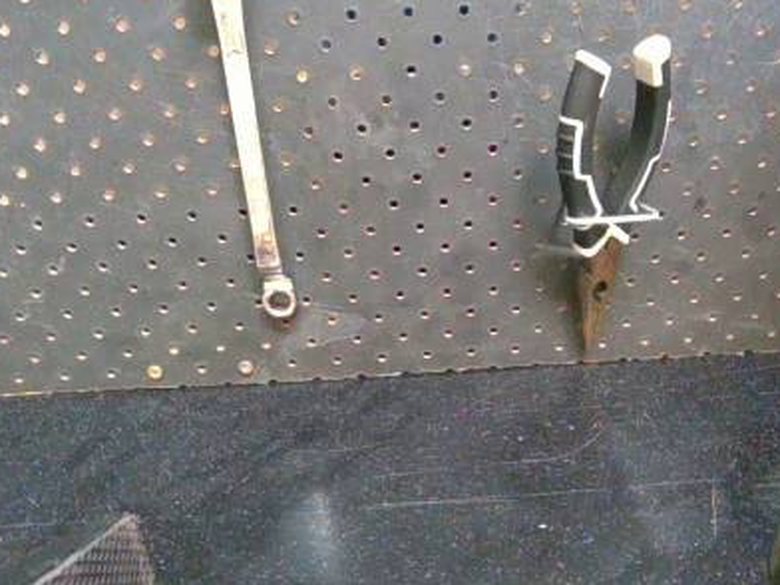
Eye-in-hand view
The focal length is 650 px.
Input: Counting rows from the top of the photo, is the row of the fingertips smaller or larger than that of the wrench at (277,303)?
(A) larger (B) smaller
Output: (A) larger
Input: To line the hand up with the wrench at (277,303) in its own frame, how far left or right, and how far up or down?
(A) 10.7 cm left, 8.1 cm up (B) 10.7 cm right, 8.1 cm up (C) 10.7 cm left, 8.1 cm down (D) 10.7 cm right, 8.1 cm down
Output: (C) 10.7 cm left, 8.1 cm down
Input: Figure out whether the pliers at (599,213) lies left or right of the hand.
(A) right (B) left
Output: (A) right
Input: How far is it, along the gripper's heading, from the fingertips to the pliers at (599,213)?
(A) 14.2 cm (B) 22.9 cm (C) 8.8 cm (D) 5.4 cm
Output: (B) 22.9 cm
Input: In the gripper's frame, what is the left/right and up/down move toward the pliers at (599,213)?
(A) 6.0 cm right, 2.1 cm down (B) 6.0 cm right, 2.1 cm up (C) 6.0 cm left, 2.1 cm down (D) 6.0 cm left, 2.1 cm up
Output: (A) 6.0 cm right, 2.1 cm down
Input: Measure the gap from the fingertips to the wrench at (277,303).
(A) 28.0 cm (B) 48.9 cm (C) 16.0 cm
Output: (A) 28.0 cm
